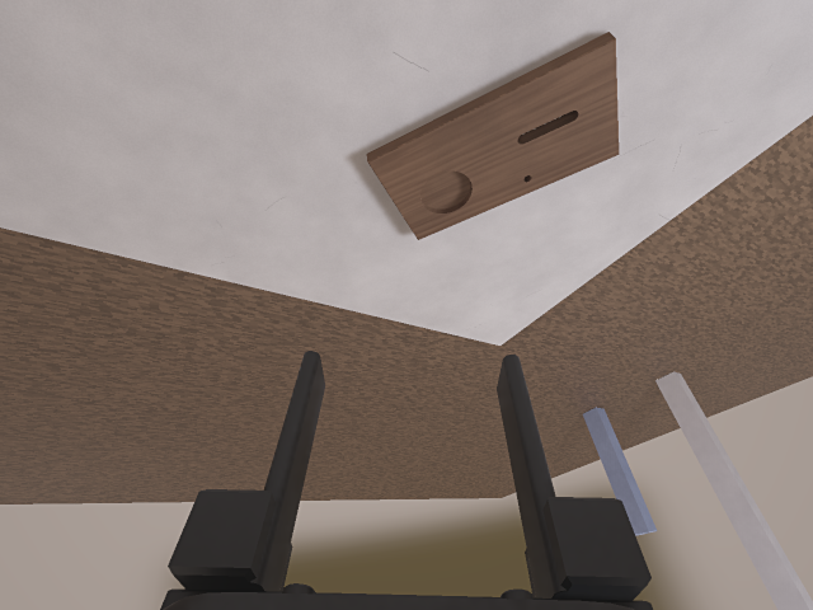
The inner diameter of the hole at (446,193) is 3.4 centimetres.
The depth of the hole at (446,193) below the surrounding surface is 0.5 centimetres.
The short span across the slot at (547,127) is 0.7 centimetres.
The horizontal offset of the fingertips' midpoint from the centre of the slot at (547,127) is 10.3 centimetres.
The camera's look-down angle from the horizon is 36°.
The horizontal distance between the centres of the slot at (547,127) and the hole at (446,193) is 6.9 centimetres.
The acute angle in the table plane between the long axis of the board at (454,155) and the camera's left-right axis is 25°.
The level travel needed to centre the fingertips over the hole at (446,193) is 7.4 centimetres.
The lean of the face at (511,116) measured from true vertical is 90°.
